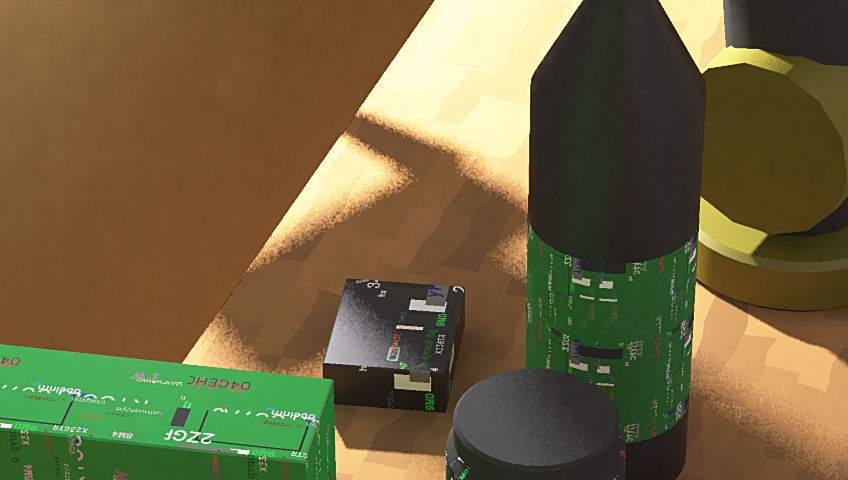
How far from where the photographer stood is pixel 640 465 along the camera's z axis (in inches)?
60.18

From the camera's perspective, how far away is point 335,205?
5.832 ft

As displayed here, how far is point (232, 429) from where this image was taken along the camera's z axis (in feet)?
3.691

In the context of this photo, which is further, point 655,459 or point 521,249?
point 521,249

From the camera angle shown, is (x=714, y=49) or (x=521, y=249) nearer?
(x=521, y=249)

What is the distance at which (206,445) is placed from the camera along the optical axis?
1.117m

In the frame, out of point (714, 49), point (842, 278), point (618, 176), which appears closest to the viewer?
point (618, 176)

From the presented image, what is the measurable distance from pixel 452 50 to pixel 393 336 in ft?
1.193

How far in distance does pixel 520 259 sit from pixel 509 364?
0.344 feet

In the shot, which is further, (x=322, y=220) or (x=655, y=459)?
(x=322, y=220)

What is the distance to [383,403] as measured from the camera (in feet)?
5.270

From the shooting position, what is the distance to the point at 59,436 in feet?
3.685

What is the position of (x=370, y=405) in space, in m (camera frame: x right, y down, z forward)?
(-0.030, 0.092, 1.608)

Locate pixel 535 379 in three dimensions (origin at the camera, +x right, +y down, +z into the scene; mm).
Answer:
(55, 69, 1432)

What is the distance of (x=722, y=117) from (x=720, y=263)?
3.61 inches

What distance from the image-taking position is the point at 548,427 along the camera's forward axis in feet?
4.592

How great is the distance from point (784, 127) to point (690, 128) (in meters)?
0.208

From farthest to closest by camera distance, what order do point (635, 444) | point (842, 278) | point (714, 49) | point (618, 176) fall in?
1. point (714, 49)
2. point (842, 278)
3. point (635, 444)
4. point (618, 176)

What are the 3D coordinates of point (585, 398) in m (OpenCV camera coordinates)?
(0.079, 0.078, 1.419)

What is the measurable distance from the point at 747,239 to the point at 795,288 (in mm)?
41

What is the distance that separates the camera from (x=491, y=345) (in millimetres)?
1657

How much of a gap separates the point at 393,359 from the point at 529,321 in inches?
4.50

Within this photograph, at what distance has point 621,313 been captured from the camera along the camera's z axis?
57.85 inches
